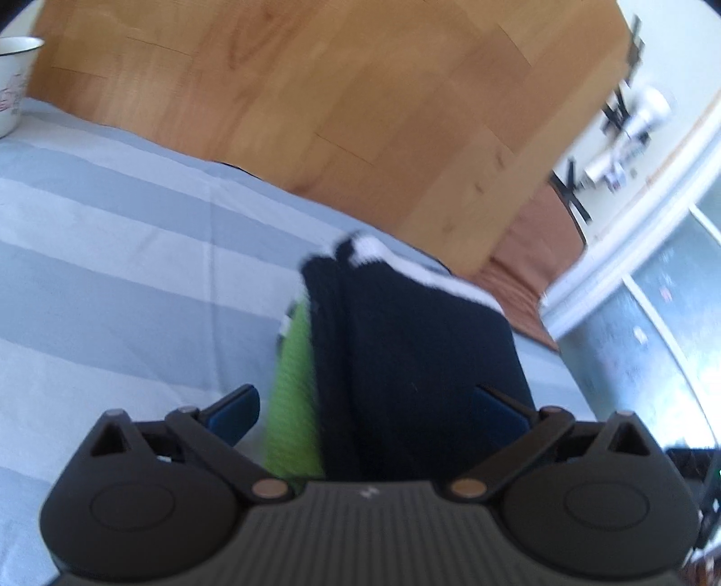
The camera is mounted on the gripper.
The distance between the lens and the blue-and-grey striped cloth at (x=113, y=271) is 0.151 m.
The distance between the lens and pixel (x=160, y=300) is 0.163 m.
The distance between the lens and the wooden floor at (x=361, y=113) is 0.341 m.
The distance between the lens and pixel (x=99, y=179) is 0.181 m.
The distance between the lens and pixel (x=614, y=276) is 0.647 m.
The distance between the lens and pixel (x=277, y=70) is 0.275 m.
